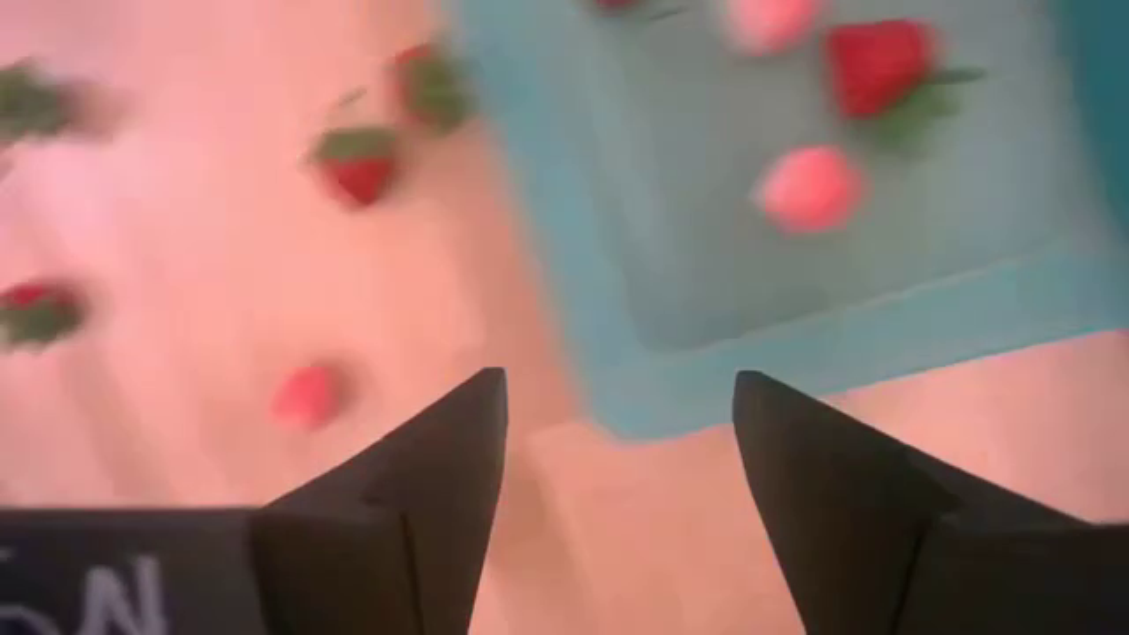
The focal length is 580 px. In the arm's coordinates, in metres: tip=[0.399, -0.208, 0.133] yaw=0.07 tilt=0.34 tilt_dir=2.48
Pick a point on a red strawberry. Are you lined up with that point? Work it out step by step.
Red strawberry: pixel (879, 52)
Spot straight below the gripper: (675, 317)
Error right in the image ≈ 0.066 m
Error up in the image ≈ 0.094 m
Image right, in the arm's axes = (cos(yaw), sin(yaw)) = (cos(0.07), sin(0.07)) = (0.998, 0.070)
Image up, in the arm's axes = (-sin(yaw), cos(yaw)) = (-0.070, 0.998)
Move = error right × image right + error up × image up = 0.066 × (0.998, 0.070) + 0.094 × (-0.070, 0.998) = (0.059, 0.098) m
New position = tip + move = (0.399, -0.208) + (0.059, 0.098) = (0.458, -0.110) m
Distance to move = √(0.059² + 0.098²) = 0.114 m
Lined up (within 0.02 m)? 0.114 ≥ 0.02, so no
